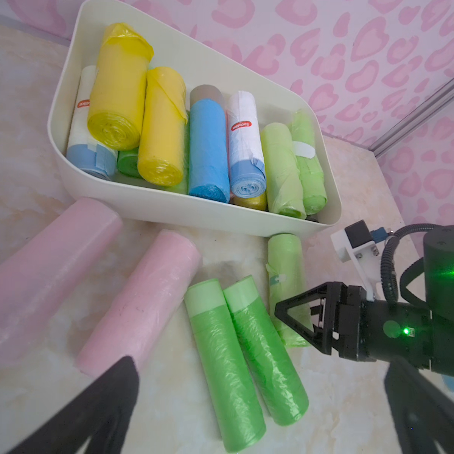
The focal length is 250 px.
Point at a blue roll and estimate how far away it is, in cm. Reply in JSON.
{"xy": [207, 120], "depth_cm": 30.2}
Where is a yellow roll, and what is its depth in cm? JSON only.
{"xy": [126, 51], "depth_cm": 27.3}
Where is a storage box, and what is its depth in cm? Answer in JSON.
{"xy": [202, 65], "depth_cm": 38.8}
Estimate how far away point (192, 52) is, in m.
0.371
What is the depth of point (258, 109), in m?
0.469
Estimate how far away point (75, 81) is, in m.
0.264
